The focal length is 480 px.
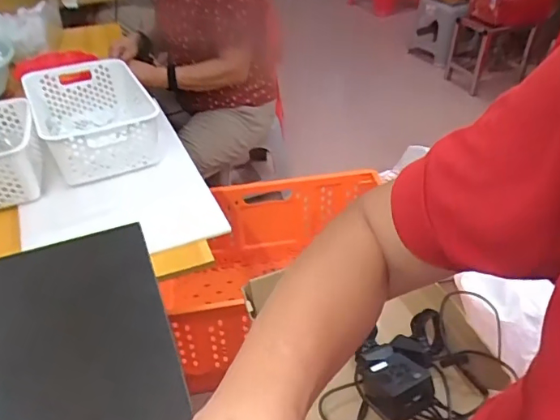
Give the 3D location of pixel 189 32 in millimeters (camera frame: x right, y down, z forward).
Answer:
(-243, -476, 1293)

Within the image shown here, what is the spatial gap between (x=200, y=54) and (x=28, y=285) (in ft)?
3.591

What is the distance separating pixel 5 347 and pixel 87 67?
879 millimetres

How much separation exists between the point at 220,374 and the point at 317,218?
1.637ft

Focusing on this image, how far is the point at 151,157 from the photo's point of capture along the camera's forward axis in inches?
36.53

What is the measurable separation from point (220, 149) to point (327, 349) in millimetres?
1169

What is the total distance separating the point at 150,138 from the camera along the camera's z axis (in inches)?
36.01

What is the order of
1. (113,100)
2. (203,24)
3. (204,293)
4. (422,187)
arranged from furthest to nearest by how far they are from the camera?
(204,293) > (203,24) > (113,100) > (422,187)

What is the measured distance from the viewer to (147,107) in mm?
1129

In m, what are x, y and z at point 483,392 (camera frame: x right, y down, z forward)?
(0.292, 0.261, 0.685)

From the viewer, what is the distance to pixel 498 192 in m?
0.239

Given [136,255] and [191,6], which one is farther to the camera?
[191,6]

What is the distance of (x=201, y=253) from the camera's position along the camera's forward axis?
78.3 centimetres

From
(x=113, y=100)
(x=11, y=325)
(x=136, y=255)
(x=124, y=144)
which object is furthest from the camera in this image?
(x=113, y=100)

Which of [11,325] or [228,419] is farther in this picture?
[11,325]

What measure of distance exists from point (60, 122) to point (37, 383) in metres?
0.871

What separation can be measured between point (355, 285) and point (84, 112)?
97.1 cm

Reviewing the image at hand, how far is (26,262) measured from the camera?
0.404m

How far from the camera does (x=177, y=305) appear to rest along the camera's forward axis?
1329 mm

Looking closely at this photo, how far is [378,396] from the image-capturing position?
0.671 m

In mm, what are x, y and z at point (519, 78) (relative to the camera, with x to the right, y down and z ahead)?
(1276, -703, 2545)

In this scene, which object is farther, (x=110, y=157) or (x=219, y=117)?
(x=219, y=117)

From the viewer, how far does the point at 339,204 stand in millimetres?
1339
